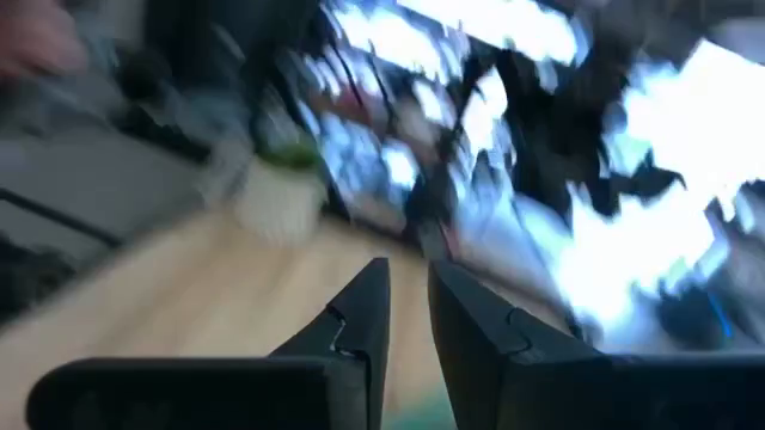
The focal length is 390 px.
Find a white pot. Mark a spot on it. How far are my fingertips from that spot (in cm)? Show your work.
Where the fingertips would meet: at (418, 279), depth ≈ 10.9 cm
White pot: at (277, 208), depth ≈ 62.6 cm
Ahead = object depth - fingertip depth = 62.6 - 10.9 = 51.7 cm
Right of the fingertips ≈ -17.4 cm
Down from the fingertips ≈ -2.5 cm
Total distance = √(ahead² + right² + down²) = √(51.7² + (-17.4)² + (-2.5)²) = 54.6 cm
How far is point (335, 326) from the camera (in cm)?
6.7
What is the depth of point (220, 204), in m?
0.657
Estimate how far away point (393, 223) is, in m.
0.795
